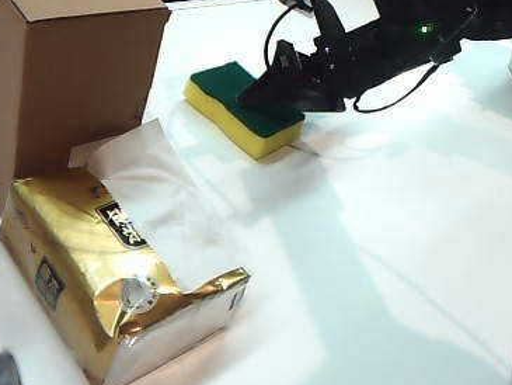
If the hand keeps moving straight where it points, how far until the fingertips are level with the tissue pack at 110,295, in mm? The tissue pack at 110,295: 208mm.
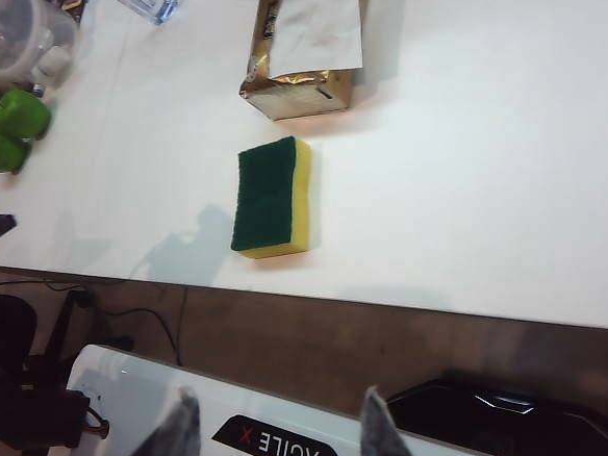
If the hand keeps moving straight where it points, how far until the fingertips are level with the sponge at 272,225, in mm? The sponge at 272,225: 290mm.
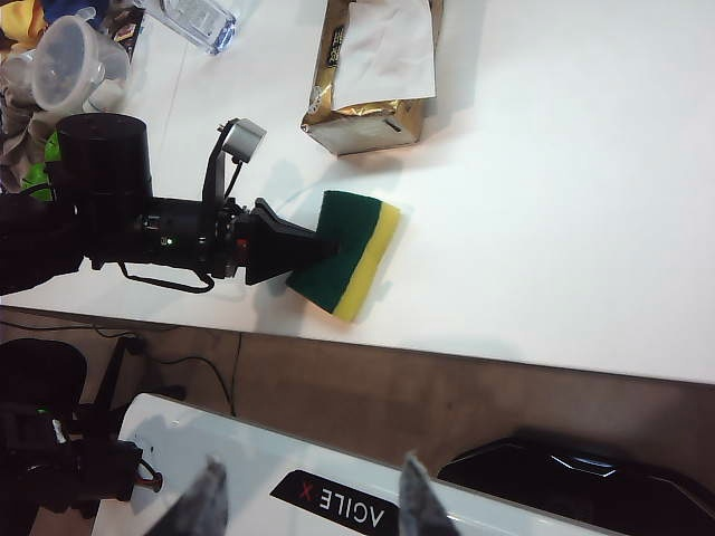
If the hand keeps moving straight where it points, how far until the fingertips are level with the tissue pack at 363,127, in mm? The tissue pack at 363,127: 366mm.
